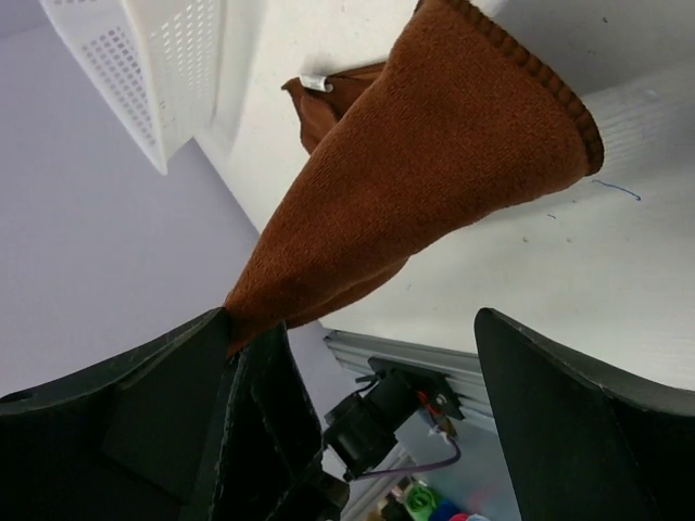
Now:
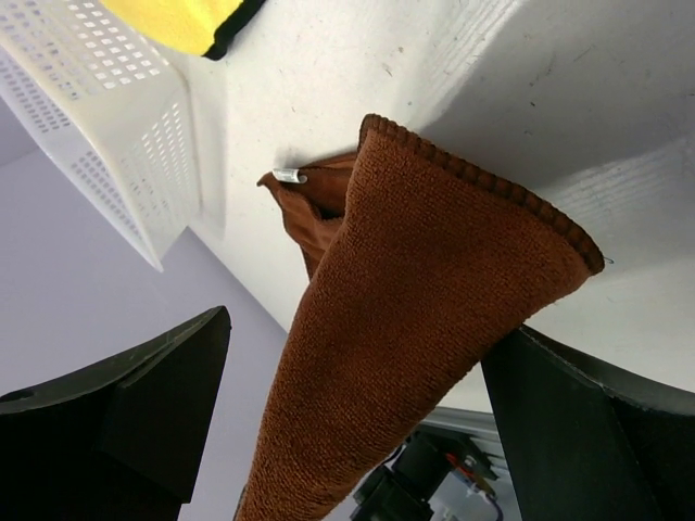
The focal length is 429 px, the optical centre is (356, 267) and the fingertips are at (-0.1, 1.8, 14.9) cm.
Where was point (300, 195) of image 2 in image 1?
[324, 103]
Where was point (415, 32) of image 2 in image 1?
out of view
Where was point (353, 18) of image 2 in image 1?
out of view
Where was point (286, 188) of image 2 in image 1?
[310, 94]
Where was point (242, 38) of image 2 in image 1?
out of view
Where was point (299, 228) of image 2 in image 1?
[314, 139]
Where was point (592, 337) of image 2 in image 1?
[598, 272]
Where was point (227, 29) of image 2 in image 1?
out of view
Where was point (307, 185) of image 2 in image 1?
[332, 94]
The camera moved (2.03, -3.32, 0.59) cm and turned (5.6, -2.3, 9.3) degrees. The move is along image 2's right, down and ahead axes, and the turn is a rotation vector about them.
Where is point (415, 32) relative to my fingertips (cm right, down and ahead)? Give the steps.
Match in image 1: out of view, so can't triangulate
Estimated depth ≈ 18.9 cm
Right of the camera = (x − centre x) × depth / focal length = (415 − 356) × 18.9 / 429 = 2.6 cm
Down from the camera = (y − centre y) × depth / focal length = (32 − 267) × 18.9 / 429 = -10.4 cm
From the fingertips = (right, down, depth) − fingertips = (2.6, -10.4, 18.9) − (-0.1, 1.8, 14.9) = (2.7, -12.2, 4.0) cm
Between the fingers? no
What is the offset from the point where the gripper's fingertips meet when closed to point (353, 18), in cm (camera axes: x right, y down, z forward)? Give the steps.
Match in image 1: out of view, so can't triangulate
Estimated depth ≈ 20.8 cm
Right of the camera = (x − centre x) × depth / focal length = (353 − 356) × 20.8 / 429 = -0.1 cm
Down from the camera = (y − centre y) × depth / focal length = (18 − 267) × 20.8 / 429 = -12.1 cm
From the fingertips = (right, down, depth) − fingertips = (-0.1, -12.1, 20.8) − (-0.1, 1.8, 14.9) = (0.0, -13.9, 5.9) cm
Between the fingers? no
